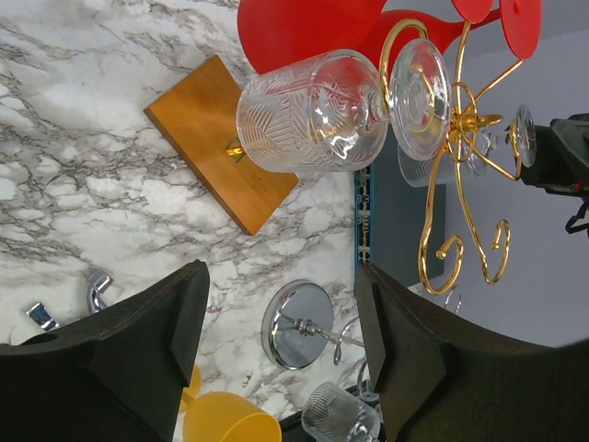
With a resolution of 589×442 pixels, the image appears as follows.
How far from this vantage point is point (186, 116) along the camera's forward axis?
0.432 m

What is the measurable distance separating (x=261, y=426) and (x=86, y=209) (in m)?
0.293

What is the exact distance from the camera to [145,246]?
0.429 metres

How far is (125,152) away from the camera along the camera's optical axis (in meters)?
0.406

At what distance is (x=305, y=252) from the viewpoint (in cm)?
60.9

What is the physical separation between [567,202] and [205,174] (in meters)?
0.695

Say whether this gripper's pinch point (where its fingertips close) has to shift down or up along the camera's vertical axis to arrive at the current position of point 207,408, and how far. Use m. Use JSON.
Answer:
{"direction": "down", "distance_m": 0.167}

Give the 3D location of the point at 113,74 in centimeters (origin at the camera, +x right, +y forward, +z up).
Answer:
(-20.2, 39.2, 16.6)

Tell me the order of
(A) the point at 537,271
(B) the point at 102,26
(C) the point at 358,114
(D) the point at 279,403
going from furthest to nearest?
(A) the point at 537,271
(D) the point at 279,403
(B) the point at 102,26
(C) the point at 358,114

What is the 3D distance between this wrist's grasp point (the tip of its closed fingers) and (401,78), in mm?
100

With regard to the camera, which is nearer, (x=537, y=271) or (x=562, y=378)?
(x=562, y=378)

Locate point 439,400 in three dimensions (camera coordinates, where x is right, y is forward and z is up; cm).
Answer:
(2.6, 6.6, -3.2)

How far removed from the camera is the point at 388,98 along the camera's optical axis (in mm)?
162

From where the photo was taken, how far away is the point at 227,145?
0.472 meters

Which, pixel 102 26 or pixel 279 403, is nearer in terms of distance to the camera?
pixel 102 26

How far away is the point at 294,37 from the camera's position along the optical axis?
0.858ft

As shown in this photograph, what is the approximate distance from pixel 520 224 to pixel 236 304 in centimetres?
62.6

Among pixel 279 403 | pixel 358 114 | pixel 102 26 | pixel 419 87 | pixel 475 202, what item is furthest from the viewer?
pixel 475 202

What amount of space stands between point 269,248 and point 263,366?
0.615 ft

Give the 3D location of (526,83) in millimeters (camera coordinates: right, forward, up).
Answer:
(488, 759, 303)

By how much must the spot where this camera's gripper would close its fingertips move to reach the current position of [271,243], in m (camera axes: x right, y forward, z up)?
(-0.034, 0.410, -0.009)

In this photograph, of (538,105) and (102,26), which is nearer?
(102,26)

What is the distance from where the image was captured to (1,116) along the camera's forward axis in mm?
331

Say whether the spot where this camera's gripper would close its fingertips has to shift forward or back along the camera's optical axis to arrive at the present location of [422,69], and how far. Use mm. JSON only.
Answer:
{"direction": "forward", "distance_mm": 22}

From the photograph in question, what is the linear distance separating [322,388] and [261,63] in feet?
1.274

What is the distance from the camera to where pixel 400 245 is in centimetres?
73.0

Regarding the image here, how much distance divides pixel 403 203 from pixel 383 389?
25.72 inches
